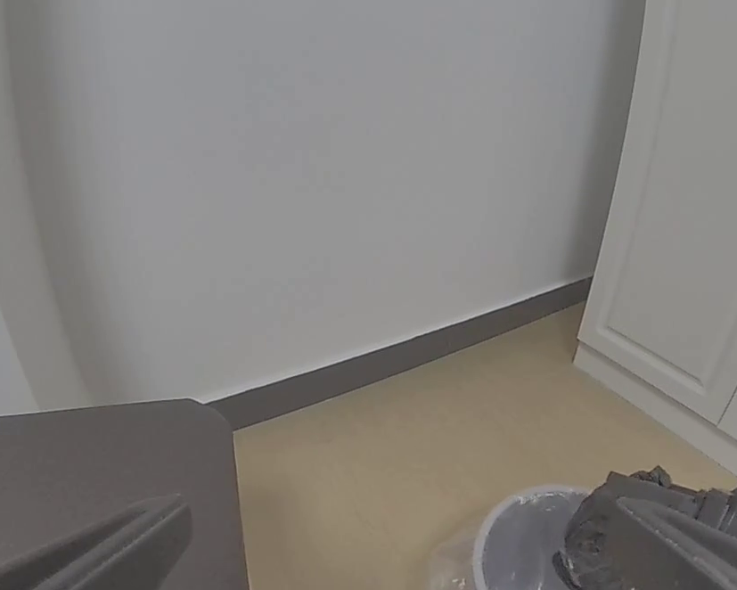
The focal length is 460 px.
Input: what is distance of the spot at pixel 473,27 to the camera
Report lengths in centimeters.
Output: Around 79.7 cm.
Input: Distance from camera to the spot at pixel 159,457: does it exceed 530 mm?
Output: No.
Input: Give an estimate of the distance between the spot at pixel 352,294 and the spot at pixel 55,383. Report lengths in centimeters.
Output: Around 56.7 cm.
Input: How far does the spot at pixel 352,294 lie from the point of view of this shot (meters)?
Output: Around 0.931 m.
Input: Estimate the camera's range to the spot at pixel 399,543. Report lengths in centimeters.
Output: Around 70.5 cm.
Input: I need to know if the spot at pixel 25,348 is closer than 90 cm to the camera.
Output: Yes.
